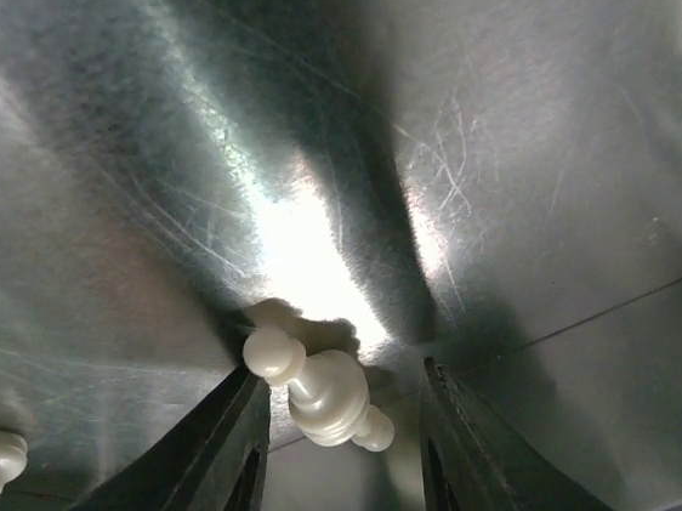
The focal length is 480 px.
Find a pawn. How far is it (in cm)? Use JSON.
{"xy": [331, 408], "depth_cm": 9.0}
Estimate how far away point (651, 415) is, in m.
0.097
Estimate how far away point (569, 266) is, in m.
0.094
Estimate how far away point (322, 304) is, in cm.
8.4
